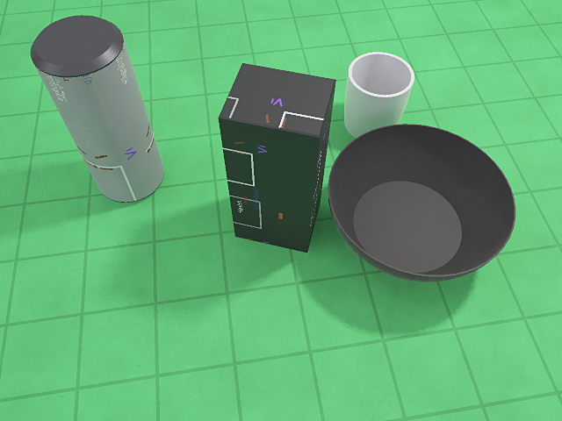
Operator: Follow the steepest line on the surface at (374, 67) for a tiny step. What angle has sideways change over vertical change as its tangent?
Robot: 1 deg
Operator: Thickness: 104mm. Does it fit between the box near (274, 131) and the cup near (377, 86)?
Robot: no
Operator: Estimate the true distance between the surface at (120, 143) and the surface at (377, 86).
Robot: 222mm
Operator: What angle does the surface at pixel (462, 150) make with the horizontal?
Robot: 75 deg
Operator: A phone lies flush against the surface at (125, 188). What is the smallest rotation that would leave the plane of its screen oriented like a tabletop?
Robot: 90 deg
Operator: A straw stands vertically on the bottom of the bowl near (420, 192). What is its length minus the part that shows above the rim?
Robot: 41mm
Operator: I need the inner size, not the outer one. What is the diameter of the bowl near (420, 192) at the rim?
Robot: 123mm
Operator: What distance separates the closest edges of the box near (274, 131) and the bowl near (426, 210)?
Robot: 5mm
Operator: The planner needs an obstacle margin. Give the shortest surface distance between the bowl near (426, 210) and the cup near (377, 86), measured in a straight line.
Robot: 22mm
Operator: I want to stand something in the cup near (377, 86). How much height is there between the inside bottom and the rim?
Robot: 50mm
